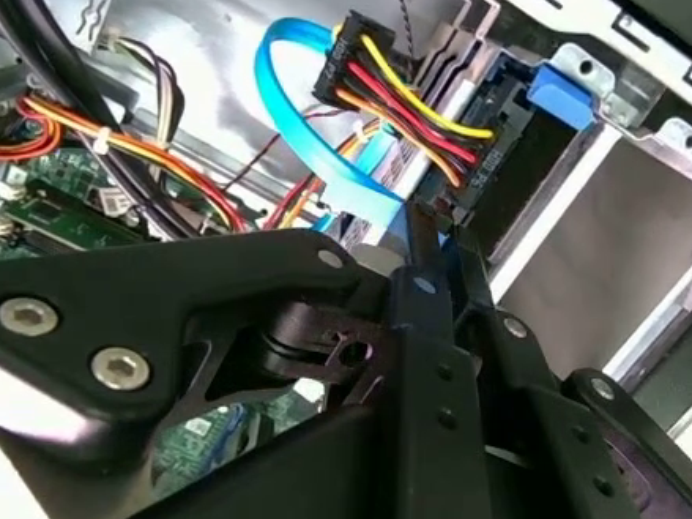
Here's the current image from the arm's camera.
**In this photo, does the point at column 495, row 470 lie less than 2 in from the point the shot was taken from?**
No

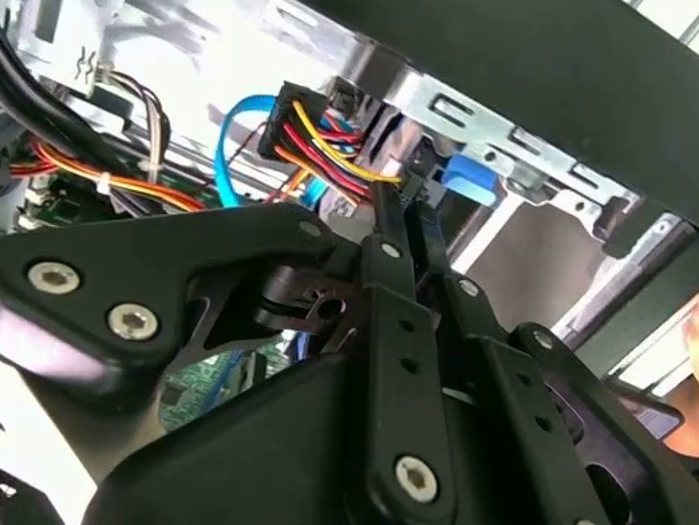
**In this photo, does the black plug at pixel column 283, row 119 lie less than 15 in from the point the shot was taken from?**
Yes

